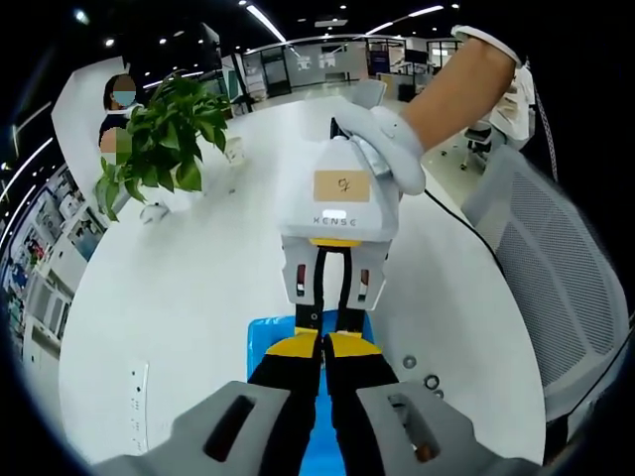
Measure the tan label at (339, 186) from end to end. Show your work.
Actual size ≈ 2.5 cm
Endpoints: (314, 186), (369, 186)
Size in the image = 369 − 314 = 55 px
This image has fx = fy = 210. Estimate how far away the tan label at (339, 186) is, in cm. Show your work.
Distance from the camera = focal length × actual size ÷ size in the image = 210 × 2.5 ÷ 55 = 9.5 cm
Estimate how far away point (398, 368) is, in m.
0.190
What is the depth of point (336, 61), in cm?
397.2
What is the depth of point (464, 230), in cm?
30.5
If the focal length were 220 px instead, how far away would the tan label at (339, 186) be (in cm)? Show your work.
Distance from the camera = focal length × actual size ÷ size in the image = 220 × 2.5 ÷ 55 = 10.0 cm
